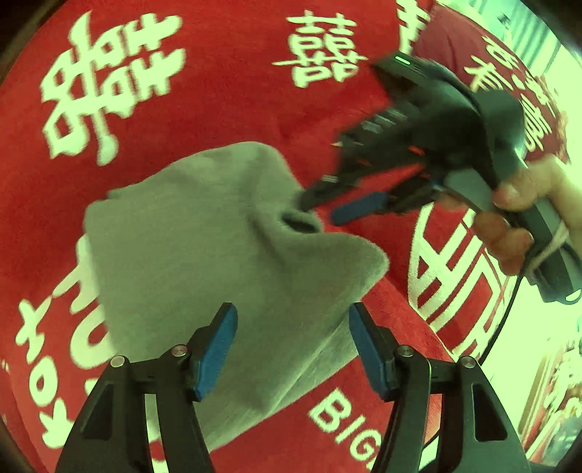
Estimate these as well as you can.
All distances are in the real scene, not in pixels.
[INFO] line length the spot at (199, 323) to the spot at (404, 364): 15.5 centimeters
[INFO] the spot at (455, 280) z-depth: 25.7 centimeters
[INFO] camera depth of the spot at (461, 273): 25.8 centimeters
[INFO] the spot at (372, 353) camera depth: 7.9 centimeters
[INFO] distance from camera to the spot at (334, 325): 12.8 centimeters
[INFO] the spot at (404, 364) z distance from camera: 6.5 centimeters
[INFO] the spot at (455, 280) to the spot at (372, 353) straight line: 27.1 centimeters
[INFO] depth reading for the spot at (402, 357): 6.8 centimeters
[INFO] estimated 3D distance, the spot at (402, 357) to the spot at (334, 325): 6.3 centimeters
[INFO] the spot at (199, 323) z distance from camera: 16.5 centimeters
